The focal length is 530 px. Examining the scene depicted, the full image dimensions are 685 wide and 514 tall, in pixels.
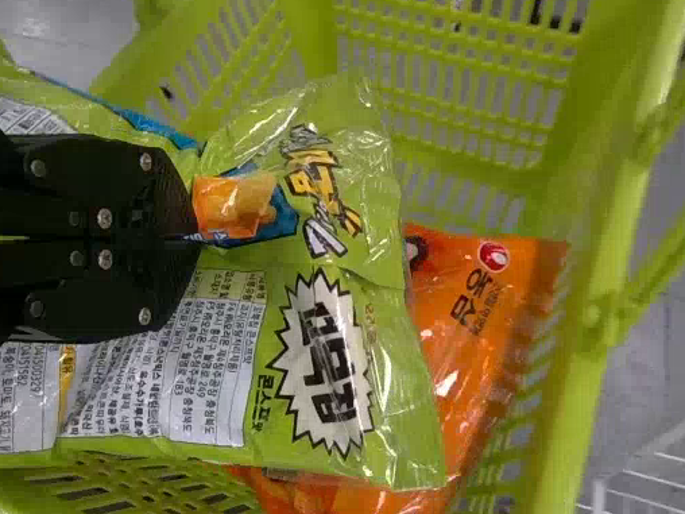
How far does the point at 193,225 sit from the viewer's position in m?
0.173

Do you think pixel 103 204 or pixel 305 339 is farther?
pixel 305 339

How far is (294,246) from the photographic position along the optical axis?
179mm

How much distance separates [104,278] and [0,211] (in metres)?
0.035

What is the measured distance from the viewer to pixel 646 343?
1.089 meters

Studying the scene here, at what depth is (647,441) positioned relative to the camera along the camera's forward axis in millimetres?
457

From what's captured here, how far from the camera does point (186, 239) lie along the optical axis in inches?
6.80

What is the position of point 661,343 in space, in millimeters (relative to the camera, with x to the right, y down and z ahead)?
(675, 184, 1088)

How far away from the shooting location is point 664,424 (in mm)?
432

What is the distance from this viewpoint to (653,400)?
3.371 ft

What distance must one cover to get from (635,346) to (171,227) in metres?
1.158

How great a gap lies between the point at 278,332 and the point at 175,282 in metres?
0.036

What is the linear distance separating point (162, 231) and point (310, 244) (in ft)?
0.151

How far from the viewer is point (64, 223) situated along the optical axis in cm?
12.1

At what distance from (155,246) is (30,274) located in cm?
4.6

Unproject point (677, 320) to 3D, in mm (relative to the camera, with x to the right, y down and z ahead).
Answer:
(728, 139, 1112)

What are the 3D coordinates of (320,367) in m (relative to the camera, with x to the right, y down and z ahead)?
(-0.007, 0.035, 0.172)

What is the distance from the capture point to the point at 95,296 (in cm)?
13.4
